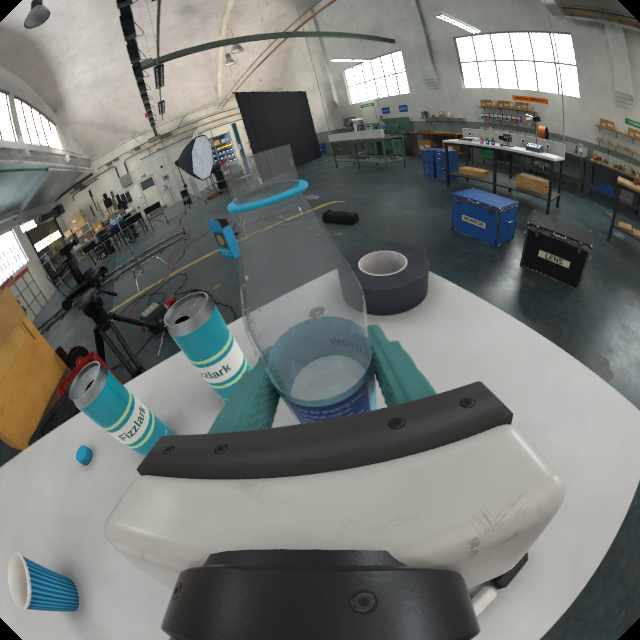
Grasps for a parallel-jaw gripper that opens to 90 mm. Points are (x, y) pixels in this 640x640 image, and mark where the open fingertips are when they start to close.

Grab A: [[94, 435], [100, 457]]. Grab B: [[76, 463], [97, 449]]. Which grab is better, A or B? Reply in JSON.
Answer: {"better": "B", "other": "misses"}

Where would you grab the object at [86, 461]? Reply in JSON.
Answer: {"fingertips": [[80, 469], [92, 443]]}

